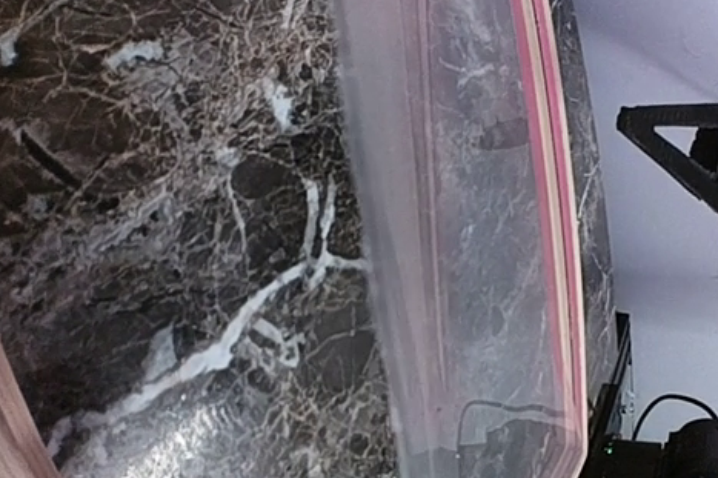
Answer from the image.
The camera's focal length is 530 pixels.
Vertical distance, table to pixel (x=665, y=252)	52 millimetres
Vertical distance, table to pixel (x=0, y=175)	0 millimetres
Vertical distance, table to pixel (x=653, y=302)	36 millimetres
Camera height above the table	107 millimetres
